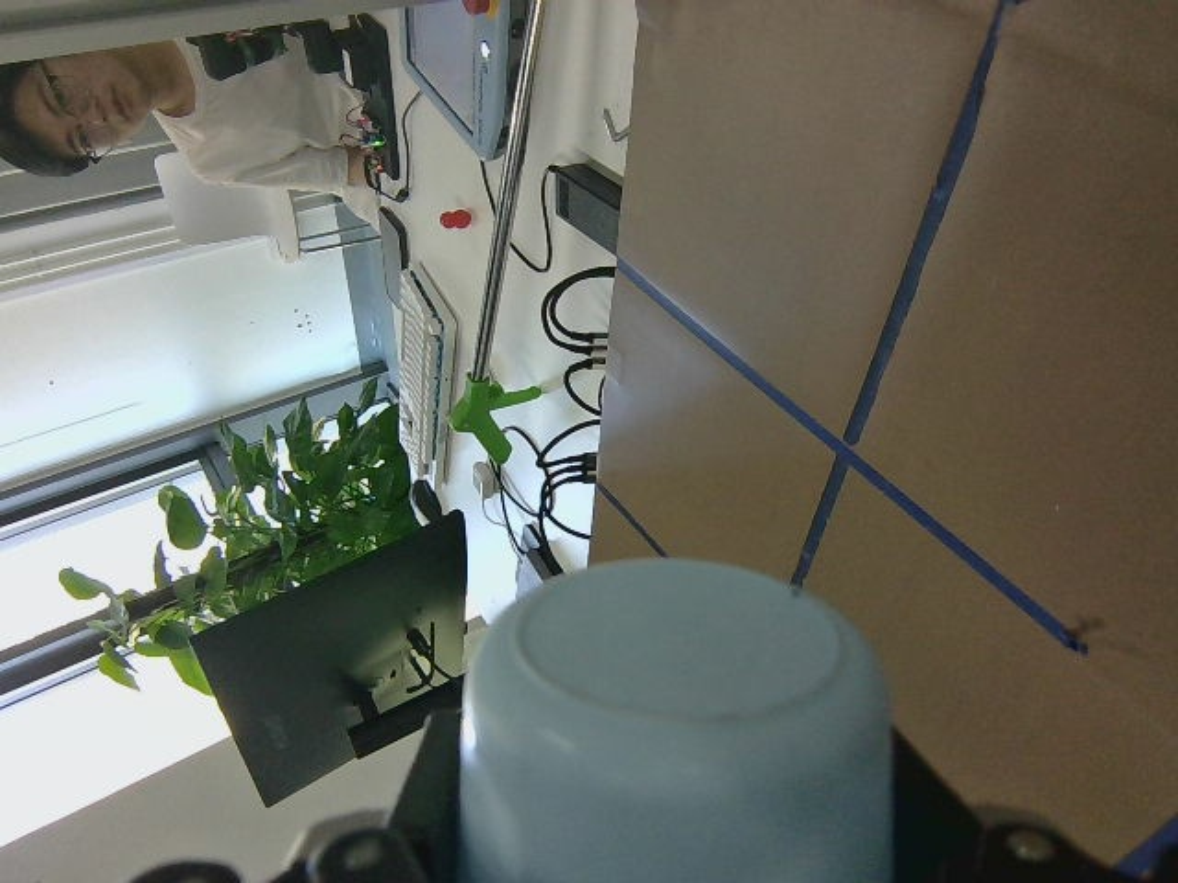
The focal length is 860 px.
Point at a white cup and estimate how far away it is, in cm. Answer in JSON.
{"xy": [676, 718], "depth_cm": 10.0}
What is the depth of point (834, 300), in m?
0.479
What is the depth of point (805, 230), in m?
0.479
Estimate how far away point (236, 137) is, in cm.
137.7
